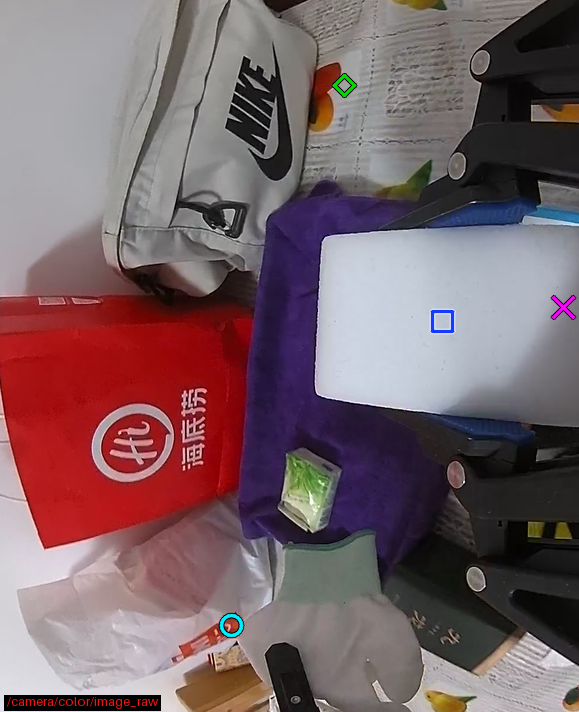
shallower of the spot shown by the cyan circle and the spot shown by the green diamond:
the spot shown by the green diamond
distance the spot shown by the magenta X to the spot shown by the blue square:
32 millimetres
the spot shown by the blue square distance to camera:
87 millimetres
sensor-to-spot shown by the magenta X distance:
69 millimetres
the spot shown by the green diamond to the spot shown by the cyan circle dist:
622 millimetres
